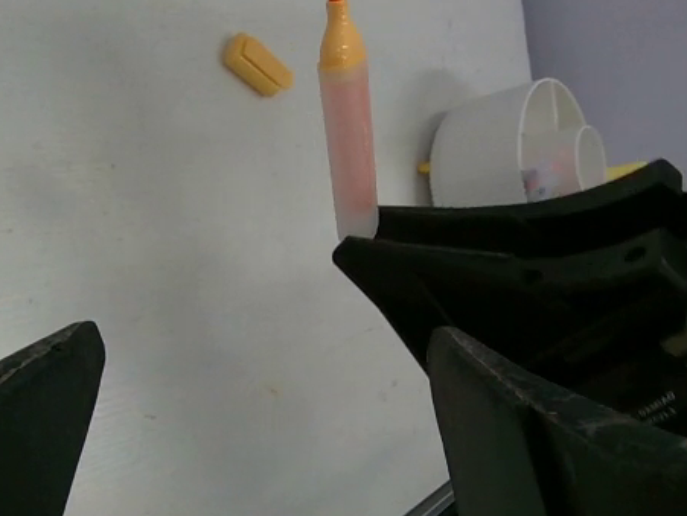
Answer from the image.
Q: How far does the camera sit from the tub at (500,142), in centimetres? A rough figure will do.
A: 46 centimetres
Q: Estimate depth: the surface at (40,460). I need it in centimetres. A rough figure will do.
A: 11 centimetres
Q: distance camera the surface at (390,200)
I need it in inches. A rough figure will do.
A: 19 inches
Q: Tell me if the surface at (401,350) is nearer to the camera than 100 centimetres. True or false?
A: True
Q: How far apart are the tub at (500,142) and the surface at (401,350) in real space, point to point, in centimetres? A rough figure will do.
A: 18 centimetres
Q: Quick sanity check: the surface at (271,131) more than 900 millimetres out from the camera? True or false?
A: False
